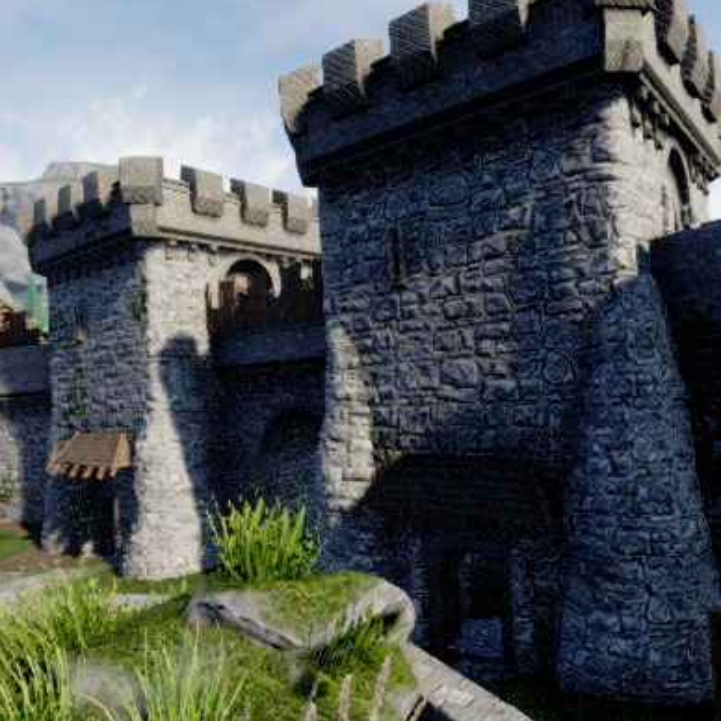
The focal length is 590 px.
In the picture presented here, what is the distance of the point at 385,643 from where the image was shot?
5.39m

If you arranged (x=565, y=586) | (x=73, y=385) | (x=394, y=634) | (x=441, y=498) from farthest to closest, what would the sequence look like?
(x=73, y=385), (x=441, y=498), (x=565, y=586), (x=394, y=634)

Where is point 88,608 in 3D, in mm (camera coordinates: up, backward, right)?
(-2164, -5632, -2333)

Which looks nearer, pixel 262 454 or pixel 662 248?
pixel 662 248

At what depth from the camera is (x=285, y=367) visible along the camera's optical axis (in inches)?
984

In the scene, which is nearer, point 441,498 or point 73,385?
point 441,498

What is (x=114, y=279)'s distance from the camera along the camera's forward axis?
92.4 ft

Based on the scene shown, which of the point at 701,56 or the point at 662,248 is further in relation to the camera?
the point at 701,56

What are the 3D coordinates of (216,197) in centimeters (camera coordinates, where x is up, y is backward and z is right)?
(728, -2760, -626)

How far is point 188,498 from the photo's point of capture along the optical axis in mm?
26181

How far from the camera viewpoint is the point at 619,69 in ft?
40.5

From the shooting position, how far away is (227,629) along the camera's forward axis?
5.14 m

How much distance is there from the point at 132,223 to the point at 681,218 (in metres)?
21.0

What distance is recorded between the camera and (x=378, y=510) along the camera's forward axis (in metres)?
17.8

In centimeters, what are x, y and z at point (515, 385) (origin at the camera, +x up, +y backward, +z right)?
(-63, -1462, 394)

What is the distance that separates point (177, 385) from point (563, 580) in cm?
1835

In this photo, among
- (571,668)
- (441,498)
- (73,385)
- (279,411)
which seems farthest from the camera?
(73,385)

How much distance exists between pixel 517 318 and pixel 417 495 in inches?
213

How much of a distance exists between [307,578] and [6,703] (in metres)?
2.27

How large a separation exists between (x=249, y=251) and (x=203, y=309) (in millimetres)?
3813

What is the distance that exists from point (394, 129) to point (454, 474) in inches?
377

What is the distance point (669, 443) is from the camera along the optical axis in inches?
474

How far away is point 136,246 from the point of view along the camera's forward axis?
26836mm
